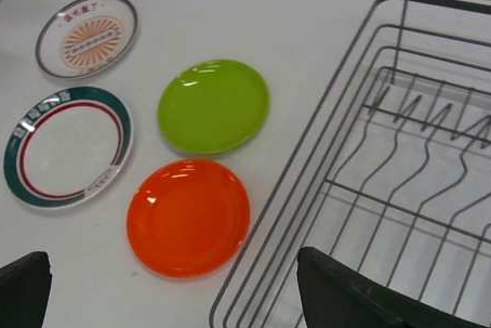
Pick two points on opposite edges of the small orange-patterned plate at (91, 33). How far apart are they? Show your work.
Actual size ≈ 18.1 cm
Edges: (40, 66), (132, 5)
Size in the image = √((132 − 40)² + (66 − 5)²) = 110 px
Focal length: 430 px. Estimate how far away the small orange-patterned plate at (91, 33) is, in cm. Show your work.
Depth = focal length × actual size ÷ size in the image = 430 × 18.1 ÷ 110 = 70.8 cm
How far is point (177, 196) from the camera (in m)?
0.53
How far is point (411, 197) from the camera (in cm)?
46.2
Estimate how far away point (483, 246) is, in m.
0.42
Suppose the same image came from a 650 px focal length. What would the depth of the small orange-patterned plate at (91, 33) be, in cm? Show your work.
Depth = focal length × actual size ÷ size in the image = 650 × 18.1 ÷ 110 = 107.0 cm
